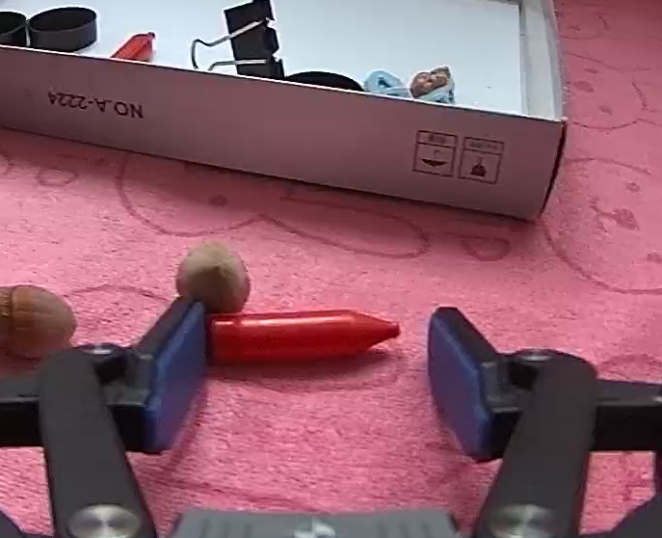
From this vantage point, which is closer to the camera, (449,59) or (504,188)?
(504,188)

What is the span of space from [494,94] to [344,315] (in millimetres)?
160

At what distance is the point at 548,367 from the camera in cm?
9.8

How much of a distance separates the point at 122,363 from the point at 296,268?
3.91 inches

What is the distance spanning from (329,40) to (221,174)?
128mm

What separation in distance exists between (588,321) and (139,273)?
12.4 centimetres

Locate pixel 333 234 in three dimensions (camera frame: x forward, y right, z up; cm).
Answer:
(21.4, 0.1, 1.0)

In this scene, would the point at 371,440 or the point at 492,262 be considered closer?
the point at 371,440

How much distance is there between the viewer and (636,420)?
3.54 inches

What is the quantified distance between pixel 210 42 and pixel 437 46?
0.355 feet

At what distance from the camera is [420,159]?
216 mm

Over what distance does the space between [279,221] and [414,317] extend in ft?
0.178

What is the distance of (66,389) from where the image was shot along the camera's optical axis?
0.289ft

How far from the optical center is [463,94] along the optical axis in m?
0.289

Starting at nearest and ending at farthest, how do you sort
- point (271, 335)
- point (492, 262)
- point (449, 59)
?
1. point (271, 335)
2. point (492, 262)
3. point (449, 59)

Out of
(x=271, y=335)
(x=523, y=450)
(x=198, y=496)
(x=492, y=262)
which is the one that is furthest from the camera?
(x=492, y=262)

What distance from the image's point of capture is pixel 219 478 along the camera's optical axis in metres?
0.147

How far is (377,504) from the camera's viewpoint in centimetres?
14.4

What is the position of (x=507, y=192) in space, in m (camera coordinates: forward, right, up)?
(0.217, 0.054, 0.023)

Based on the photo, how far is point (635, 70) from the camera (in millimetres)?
327

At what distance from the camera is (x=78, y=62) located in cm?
22.0

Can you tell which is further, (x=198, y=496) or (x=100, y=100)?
(x=100, y=100)

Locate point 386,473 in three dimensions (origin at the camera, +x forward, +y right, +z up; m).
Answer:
(0.150, 0.012, -0.044)
